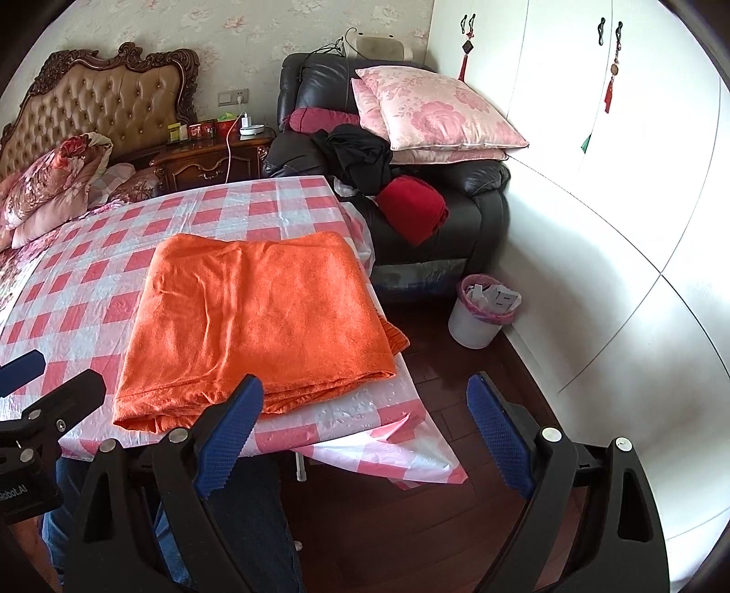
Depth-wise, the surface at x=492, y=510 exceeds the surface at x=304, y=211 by 14.5 cm.
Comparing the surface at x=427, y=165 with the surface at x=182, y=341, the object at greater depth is the surface at x=427, y=165.
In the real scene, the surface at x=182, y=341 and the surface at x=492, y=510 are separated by 93.3 cm, point to point.
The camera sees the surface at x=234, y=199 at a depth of 51.9 cm.
